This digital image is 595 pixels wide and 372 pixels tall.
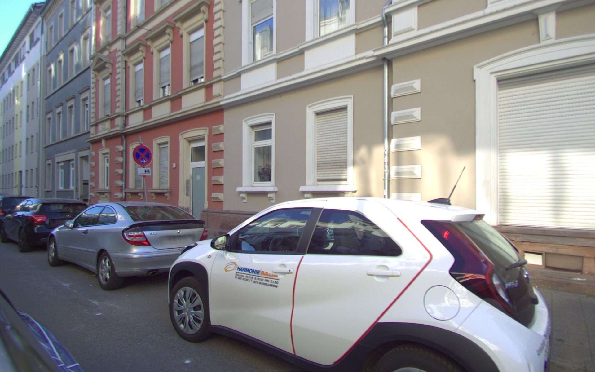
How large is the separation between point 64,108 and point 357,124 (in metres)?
21.9

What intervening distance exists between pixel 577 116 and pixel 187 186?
1078cm

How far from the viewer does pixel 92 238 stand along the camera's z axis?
17.2ft

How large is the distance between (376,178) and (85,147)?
18.0 meters

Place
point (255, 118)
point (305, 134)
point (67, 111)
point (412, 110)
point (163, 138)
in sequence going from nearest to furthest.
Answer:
point (412, 110) < point (305, 134) < point (255, 118) < point (163, 138) < point (67, 111)

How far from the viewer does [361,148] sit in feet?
22.5

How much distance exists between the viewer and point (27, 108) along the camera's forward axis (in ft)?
89.1

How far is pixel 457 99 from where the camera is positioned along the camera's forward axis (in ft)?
18.0

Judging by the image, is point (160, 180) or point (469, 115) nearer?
point (469, 115)

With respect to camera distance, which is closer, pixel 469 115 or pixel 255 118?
pixel 469 115

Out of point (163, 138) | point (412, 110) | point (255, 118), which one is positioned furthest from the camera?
point (163, 138)

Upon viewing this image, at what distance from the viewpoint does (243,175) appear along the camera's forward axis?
363 inches

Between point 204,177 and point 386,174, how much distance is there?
651cm

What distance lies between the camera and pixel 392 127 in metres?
6.41

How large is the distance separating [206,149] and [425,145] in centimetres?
876

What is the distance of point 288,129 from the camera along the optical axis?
819cm

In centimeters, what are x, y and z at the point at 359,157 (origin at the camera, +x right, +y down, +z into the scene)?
(148, -60, 685)

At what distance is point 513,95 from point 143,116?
13.2m

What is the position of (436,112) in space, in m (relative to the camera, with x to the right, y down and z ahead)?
(2.64, -1.30, 5.68)

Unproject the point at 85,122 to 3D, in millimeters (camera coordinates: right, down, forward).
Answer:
(-12361, -3645, 18483)

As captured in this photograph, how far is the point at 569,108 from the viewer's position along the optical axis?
4.73m

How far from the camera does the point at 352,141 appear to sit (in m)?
6.97

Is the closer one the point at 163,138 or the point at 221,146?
the point at 221,146
